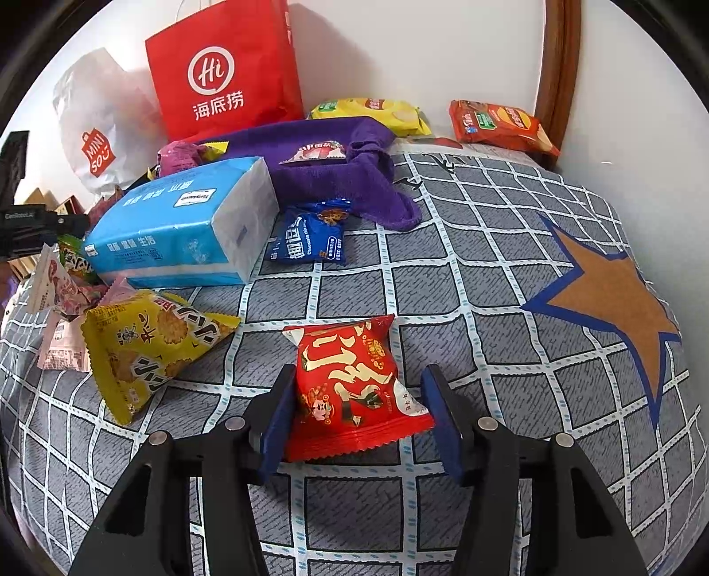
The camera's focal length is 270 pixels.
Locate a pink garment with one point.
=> I can't spot any pink garment.
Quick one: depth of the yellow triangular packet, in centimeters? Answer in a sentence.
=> Its depth is about 9.3 cm.
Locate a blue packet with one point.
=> (x=309, y=239)
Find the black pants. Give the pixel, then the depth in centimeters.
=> I'd need a view that shows the black pants, and this one doesn't.
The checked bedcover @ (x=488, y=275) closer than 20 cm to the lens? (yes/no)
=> yes
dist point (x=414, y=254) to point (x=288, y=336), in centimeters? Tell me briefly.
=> ~9.3 cm
